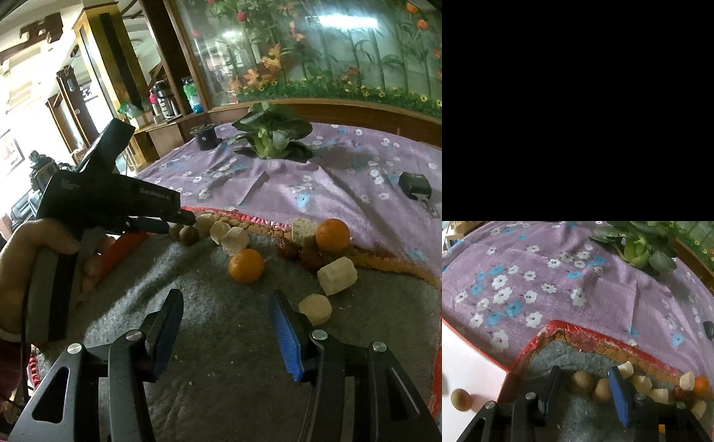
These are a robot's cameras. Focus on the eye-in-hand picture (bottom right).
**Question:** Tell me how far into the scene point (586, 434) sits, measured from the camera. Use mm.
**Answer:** approx. 109 millimeters

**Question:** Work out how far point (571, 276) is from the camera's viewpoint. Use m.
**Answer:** approx. 0.191 meters

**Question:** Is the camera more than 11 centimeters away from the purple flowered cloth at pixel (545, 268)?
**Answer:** yes

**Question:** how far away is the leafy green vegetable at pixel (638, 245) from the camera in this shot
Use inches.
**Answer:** approx. 7.9 inches

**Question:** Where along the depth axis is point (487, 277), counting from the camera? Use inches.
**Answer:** approx. 6.3 inches

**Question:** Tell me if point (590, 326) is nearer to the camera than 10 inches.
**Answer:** yes

